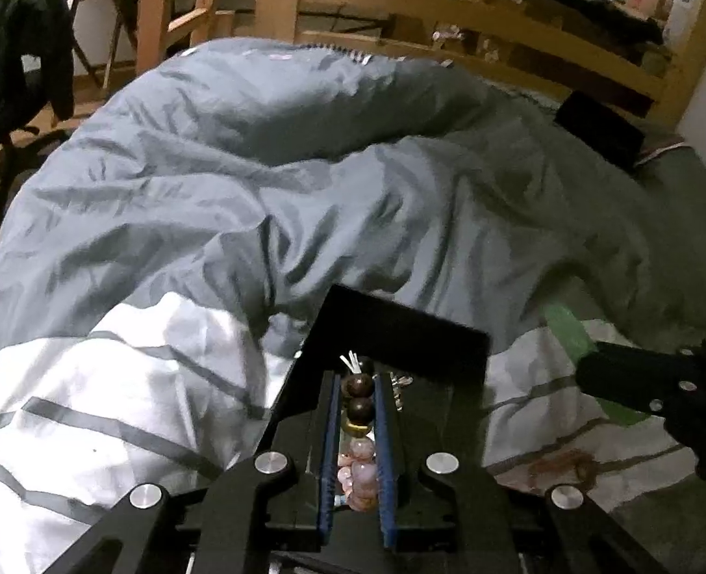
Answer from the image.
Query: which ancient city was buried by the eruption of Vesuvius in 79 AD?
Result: Pompeii was buried by that eruption, along with nearby Herculaneum.
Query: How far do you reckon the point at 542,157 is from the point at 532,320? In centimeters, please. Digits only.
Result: 26.8
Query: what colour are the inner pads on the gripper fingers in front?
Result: Blue
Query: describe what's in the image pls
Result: A black gripper with its fingers around a beaded item over an open black box, on a bed with a rumpled grey-blue and white striped duvet.
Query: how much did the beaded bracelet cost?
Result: I can't tell its price from the photo.
